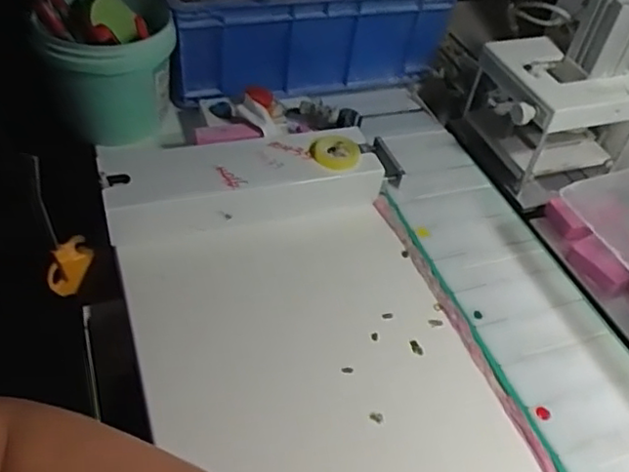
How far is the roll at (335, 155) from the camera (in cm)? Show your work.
Edge pixels: (309, 152), (361, 152)
Physical span: about 4.9 cm
Span in the image = 361 - 309 = 52 px
Focal length: about 610 px
Depth = focal length * physical span / span in the image = 610 * 4.9 / 52 = 57.5 cm
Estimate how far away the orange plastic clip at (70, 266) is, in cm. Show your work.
Edge pixels: (82, 235), (55, 293)
Physical span: about 5.8 cm
Span in the image = sqrt((82 - 55)^2 + (293 - 235)^2) = 64 px
Depth = focal length * physical span / span in the image = 610 * 5.8 / 64 = 55.3 cm
